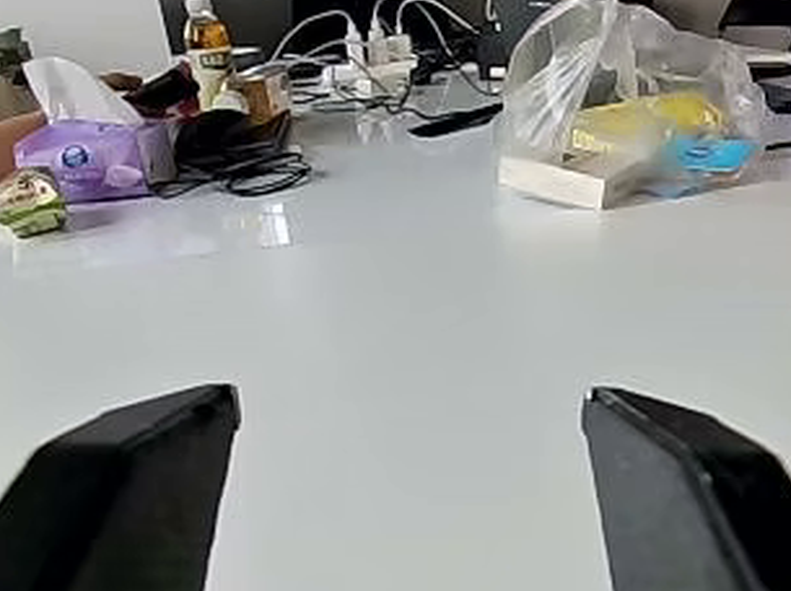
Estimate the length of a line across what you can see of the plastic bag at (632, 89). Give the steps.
Physical span ~ 19.5 cm
Edge pixels: (511, 58), (765, 123)
Apparent span = sqrt((765 - 511)**2 + (123 - 58)**2) = 262 px
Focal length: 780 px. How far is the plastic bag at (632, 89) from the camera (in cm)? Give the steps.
Distance = focal length * physical span / apparent span = 780 * 19.5 / 262 = 58.1 cm
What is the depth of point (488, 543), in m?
0.246
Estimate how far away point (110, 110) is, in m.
0.712
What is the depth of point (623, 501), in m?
0.088
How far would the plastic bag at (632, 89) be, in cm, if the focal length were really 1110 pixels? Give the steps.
Distance = focal length * physical span / apparent span = 1110 * 19.5 / 262 = 82.6 cm
